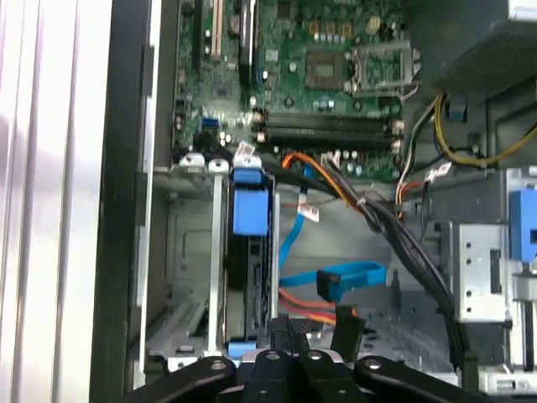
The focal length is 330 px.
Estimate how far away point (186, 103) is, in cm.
34.8
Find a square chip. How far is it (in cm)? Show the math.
Position in the image: (323, 65)
Edges: (306, 70), (343, 71)
Size in pixels = √((343 − 306)² + (71 − 70)²) = 37 px
Actual size ≈ 4.0 cm
Depth = focal length × actual size / size in pixels = 330 × 4.0 / 37 = 35.7 cm
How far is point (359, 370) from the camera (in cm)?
11.1
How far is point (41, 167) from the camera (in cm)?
35.1
